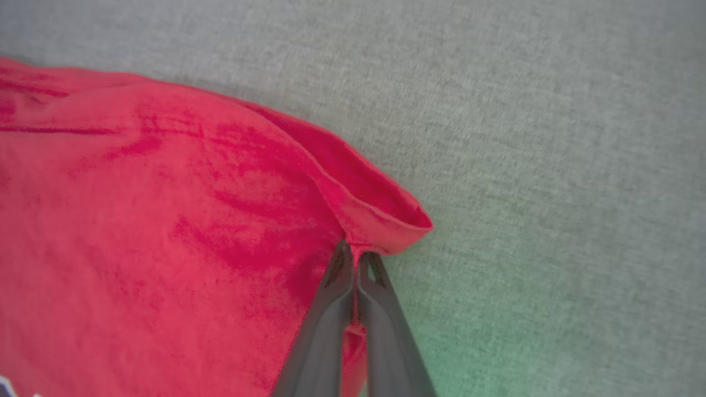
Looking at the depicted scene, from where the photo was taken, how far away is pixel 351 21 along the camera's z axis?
4.36 inches

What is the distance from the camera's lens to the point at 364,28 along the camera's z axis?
0.110m

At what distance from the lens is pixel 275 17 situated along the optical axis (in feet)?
0.379
